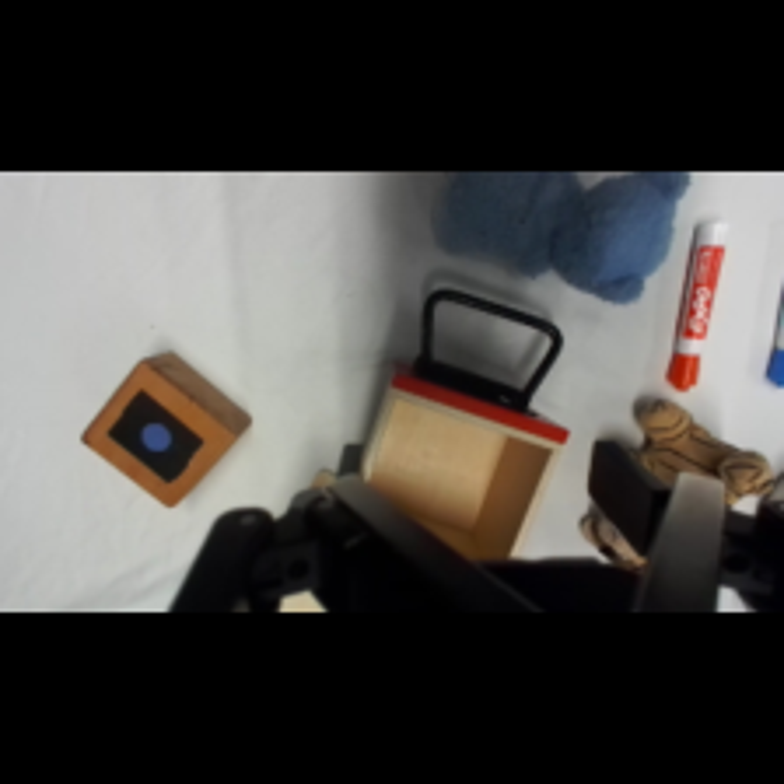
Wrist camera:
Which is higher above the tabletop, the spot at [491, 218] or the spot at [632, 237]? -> the spot at [632, 237]
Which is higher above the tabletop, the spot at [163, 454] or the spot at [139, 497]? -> the spot at [163, 454]
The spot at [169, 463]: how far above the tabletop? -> around 0.037 m
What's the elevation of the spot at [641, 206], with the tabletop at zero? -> around 0.086 m
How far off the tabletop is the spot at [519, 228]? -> around 0.043 m
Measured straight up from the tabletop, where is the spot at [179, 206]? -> around 0.000 m
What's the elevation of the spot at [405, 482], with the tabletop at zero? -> around 0.020 m
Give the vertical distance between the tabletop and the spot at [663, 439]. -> around 0.023 m
